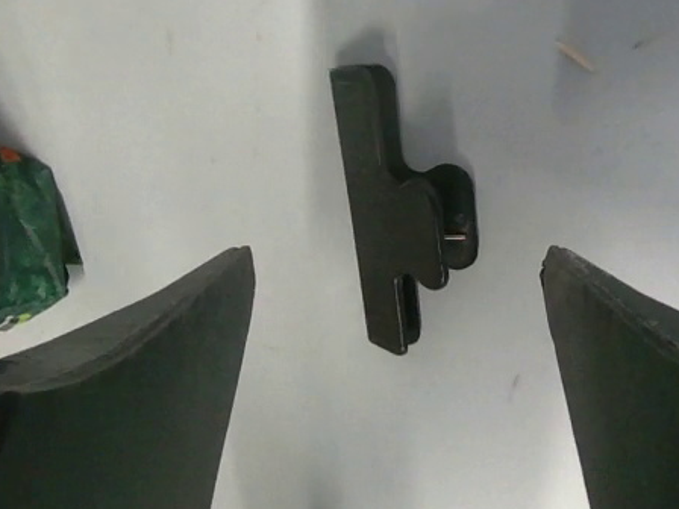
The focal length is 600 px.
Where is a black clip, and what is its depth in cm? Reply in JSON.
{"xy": [400, 211], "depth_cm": 18.9}
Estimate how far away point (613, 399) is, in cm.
10.1
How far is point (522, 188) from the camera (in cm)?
18.2
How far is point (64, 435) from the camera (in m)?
0.067
